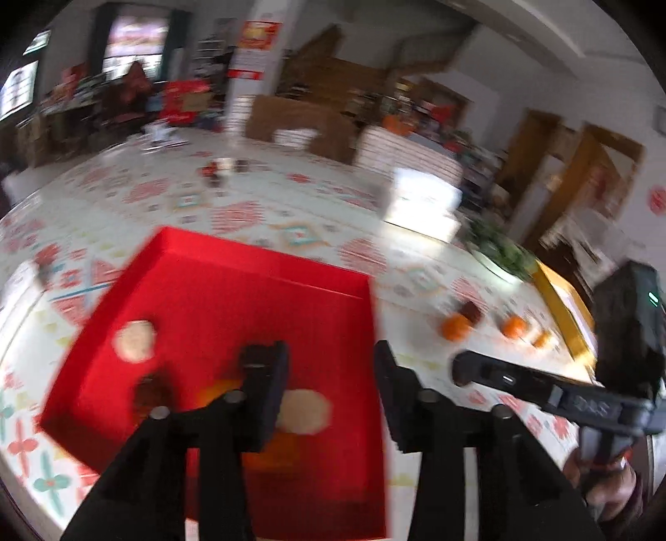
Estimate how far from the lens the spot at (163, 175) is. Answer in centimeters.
36.0cm
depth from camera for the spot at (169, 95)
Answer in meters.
1.599m
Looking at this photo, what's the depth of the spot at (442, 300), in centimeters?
32.4cm
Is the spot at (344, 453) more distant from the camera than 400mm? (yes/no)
No
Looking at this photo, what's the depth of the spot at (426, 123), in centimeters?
243.0cm
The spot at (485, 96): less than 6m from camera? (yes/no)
Yes
